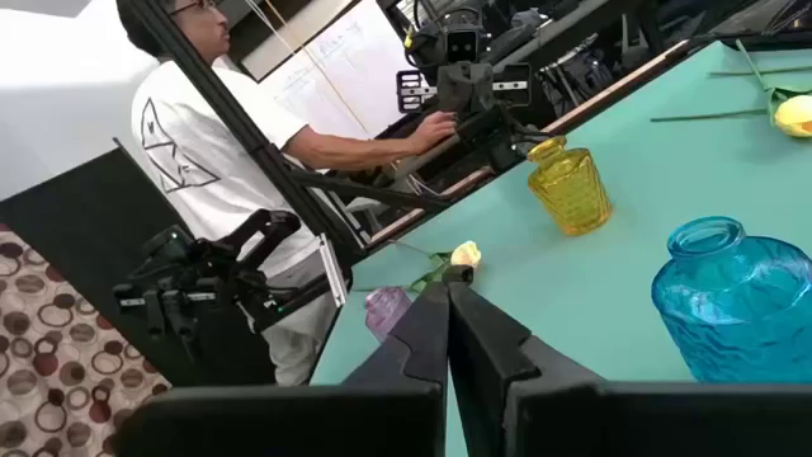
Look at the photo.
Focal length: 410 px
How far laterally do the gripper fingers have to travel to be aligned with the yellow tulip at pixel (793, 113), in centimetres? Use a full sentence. The left/right gap between the gripper fingers and the yellow tulip at pixel (793, 113) measures 32.0 centimetres to the right.
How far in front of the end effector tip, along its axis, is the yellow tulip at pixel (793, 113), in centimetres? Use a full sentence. Only counting the approach direction, the yellow tulip at pixel (793, 113) is forward of the fingertip plane by 27.5 centimetres.
